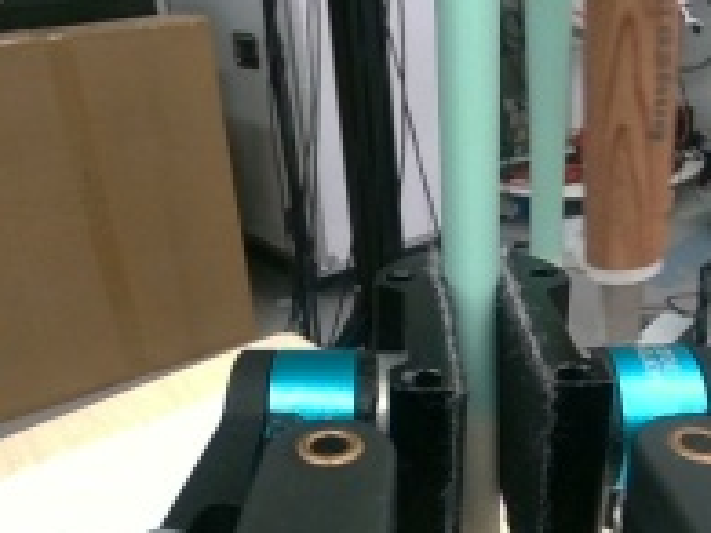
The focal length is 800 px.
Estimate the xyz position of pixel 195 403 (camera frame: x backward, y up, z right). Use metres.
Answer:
(-0.739, -0.127, -0.148)

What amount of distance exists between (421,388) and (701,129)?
11.581 feet

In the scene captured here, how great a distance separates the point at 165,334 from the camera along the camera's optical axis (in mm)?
2127

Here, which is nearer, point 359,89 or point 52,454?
point 52,454

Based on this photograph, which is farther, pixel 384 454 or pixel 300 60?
pixel 300 60

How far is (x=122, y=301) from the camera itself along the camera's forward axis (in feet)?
6.712

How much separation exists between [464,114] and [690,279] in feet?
8.143

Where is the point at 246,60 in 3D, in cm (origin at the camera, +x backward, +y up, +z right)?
(-236.5, 60.5, -32.0)

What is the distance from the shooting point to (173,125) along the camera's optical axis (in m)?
1.991

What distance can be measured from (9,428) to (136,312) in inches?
16.13

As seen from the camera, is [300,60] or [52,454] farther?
[300,60]

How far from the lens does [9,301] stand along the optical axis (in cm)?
191.4

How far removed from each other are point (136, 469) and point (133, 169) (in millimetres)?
1431

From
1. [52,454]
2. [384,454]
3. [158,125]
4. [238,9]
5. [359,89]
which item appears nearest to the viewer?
[384,454]

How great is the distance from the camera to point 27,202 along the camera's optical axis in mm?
1876

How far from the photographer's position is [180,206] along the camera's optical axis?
2.057 meters

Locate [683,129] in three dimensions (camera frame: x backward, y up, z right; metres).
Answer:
(-3.166, 0.552, 1.326)

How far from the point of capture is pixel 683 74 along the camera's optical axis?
3232mm

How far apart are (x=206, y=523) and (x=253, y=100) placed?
2.409 m

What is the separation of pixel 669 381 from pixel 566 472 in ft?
0.046

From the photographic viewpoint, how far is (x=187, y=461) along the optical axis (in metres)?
0.652

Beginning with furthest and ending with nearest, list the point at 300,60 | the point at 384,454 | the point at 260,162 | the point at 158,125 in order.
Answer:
the point at 260,162, the point at 158,125, the point at 300,60, the point at 384,454

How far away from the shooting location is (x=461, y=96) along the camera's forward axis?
91mm
